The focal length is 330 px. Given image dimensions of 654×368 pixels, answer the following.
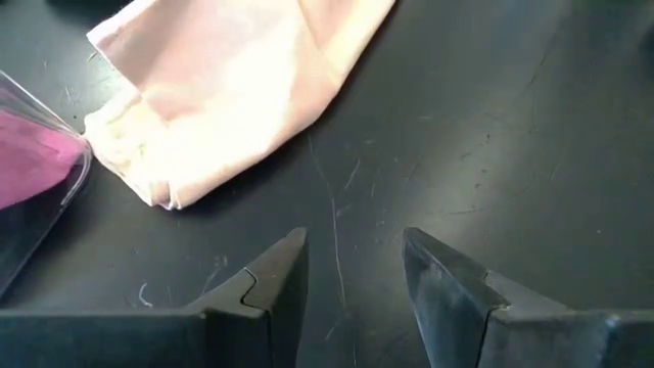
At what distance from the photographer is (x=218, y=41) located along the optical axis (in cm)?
18.8

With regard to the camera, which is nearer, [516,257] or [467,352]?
[467,352]

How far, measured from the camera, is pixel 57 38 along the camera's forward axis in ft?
0.885

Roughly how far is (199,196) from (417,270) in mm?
142

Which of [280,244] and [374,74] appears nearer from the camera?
[280,244]

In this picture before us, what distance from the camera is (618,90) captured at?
7.95 inches

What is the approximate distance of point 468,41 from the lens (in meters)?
0.227

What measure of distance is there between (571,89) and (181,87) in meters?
0.240

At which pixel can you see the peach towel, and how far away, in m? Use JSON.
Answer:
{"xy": [230, 83], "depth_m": 0.195}

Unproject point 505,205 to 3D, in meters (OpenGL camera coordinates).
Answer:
(0.097, -0.010, -0.182)

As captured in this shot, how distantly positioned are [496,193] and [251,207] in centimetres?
14.0

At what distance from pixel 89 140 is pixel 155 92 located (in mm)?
68

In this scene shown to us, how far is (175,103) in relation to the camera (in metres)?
0.200

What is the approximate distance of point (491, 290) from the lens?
6.4cm

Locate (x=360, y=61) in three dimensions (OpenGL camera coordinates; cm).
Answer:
(2.1, 8.7, -22.9)

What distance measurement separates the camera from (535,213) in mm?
179

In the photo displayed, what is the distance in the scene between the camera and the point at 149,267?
7.41 inches

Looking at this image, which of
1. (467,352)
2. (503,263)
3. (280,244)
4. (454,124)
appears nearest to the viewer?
(467,352)
